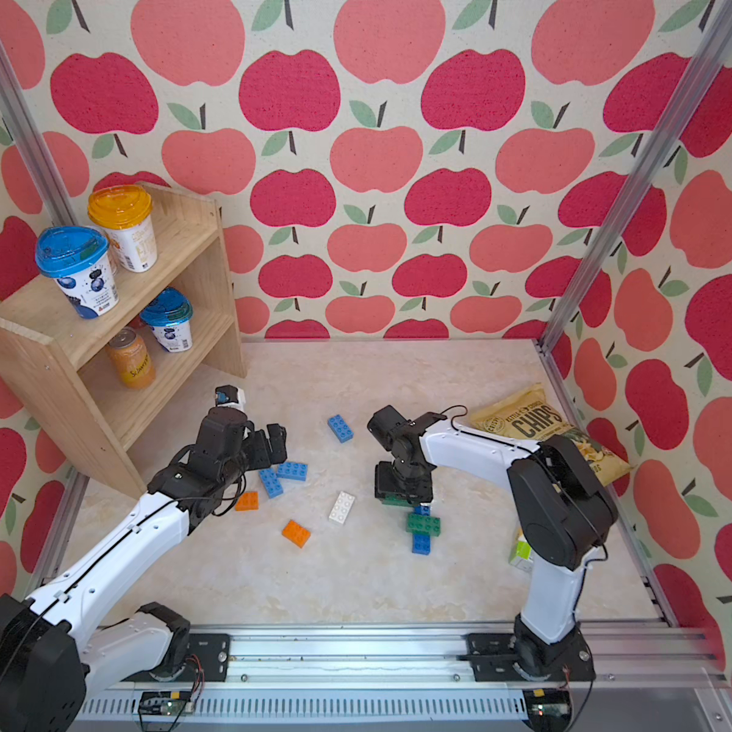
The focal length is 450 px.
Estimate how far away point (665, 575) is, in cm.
86.6
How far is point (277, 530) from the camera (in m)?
0.90
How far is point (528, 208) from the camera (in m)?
0.99
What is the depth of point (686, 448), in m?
0.81
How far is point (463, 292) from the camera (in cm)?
116.3
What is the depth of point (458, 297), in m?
1.18
